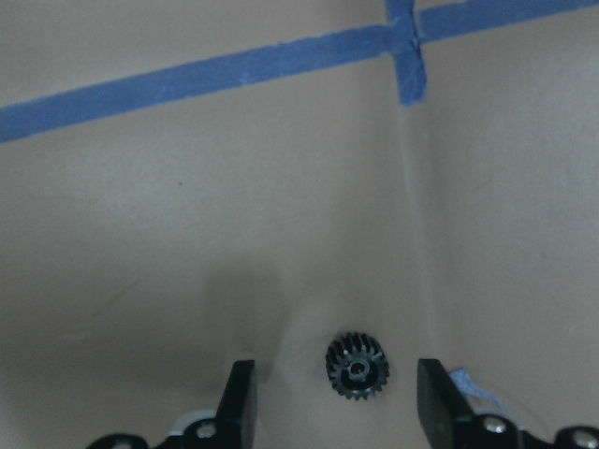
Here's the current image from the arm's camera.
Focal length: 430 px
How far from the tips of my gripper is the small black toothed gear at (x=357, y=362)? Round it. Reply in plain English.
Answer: The distance separating the small black toothed gear at (x=357, y=362) from the fingertips is 1 cm.
